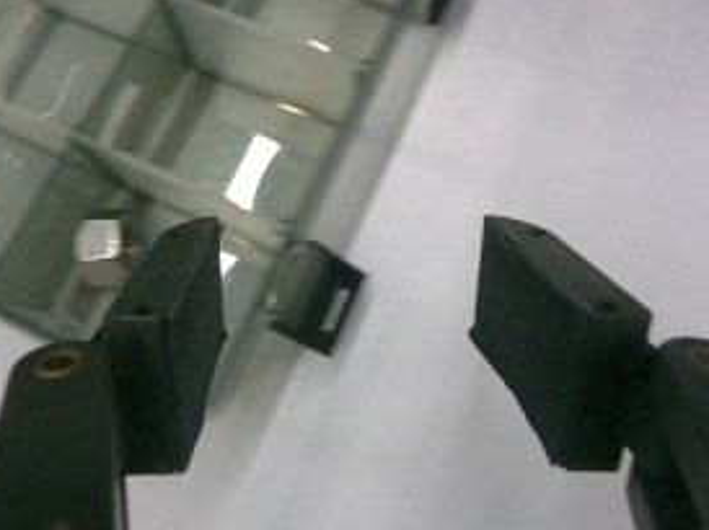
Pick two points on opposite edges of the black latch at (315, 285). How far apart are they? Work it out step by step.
Actual span: about 2.6 cm
Edges: (293, 339), (330, 251)
Span in the image = sqrt((330 - 293)^2 + (339 - 251)^2) = 95 px
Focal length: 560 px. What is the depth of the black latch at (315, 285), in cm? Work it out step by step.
Distance from the camera = focal length * actual span / span in the image = 560 * 2.6 / 95 = 15.3 cm
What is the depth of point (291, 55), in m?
0.160
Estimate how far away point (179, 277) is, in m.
0.078
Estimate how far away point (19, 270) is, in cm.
14.9
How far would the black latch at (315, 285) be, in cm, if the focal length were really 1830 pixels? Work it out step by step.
Distance from the camera = focal length * actual span / span in the image = 1830 * 2.6 / 95 = 50.1 cm
